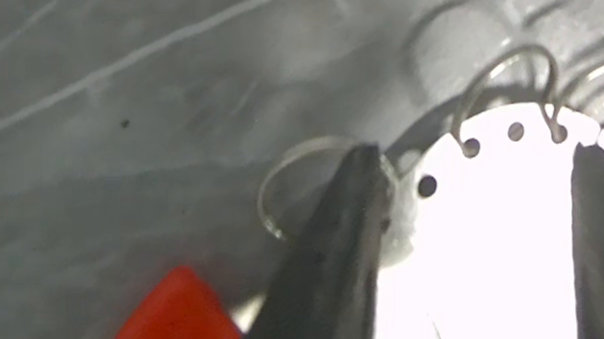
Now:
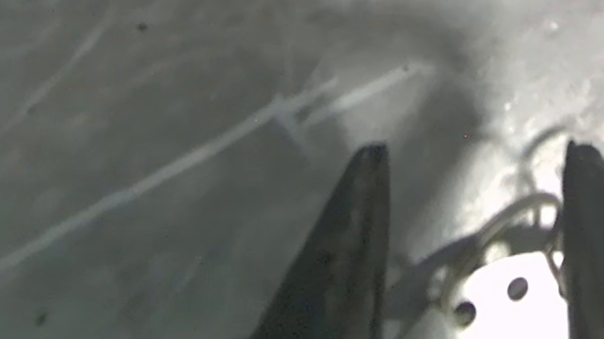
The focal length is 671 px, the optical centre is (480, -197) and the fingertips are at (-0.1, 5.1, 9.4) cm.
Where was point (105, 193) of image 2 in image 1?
[178, 26]
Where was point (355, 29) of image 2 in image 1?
out of view
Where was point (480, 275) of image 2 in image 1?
[484, 117]
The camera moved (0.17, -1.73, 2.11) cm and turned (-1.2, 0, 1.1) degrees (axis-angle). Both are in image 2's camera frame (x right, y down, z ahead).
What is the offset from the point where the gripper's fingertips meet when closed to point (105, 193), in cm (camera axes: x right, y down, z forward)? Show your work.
In image 1: (178, 26)
Lens distortion: small
Without the rotation = (178, 26) rotated by (1.2, 0, -1.1) degrees = (184, 16)
Disparity in y = 16 - 193 = -177 px
Pixels from centre = 16 - (-197) = 213 px
Depth = (focal length * move down - pixels from centre * move ahead) / disparity = (671 * (-1.73) - 213 * 2.11) / (-177) = (-1160.83 - 449.43) / (-177) = -1610.26 / (-177) = 9.1 cm
Right of the camera ~ -5.1 cm
Down from the camera ~ 5.0 cm
From the fingertips = (right, down, depth) - fingertips = (-5.1, 5.0, 9.1) - (-0.1, 5.1, 9.4) = (-5.0, -0.1, -0.3) cm
Would the fingertips close on that exact spot? maybe
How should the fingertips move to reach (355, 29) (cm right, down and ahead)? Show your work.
In image 1: out of view, so can't triangulate
Depth ~ 10.7 cm
Right of the camera ~ -2.0 cm
Down from the camera ~ 3.4 cm
From the fingertips = (right, down, depth) - fingertips = (-2.0, 3.4, 10.7) - (-0.1, 5.1, 9.4) = (-1.9, -1.7, 1.3) cm
Would the fingertips close on that exact spot? no
